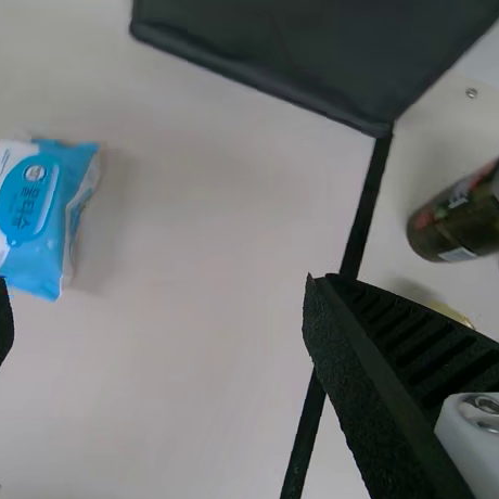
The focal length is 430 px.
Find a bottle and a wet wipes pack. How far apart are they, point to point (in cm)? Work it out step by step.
Bottle: pixel (483, 216), depth ≈ 34.1 cm
Wet wipes pack: pixel (43, 179), depth ≈ 34.1 cm
Gap across the image ≈ 35.6 cm
Depth gap = 34.1 − 34.1 = 0.0 cm
Total distance = √(gap across the image² + depth gap²) = √(35.6² + 0.0²) = 35.6 cm
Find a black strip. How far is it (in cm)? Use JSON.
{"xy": [292, 488], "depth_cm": 36.6}
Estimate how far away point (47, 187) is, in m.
0.339
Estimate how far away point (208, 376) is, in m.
0.380
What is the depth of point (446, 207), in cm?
37.5
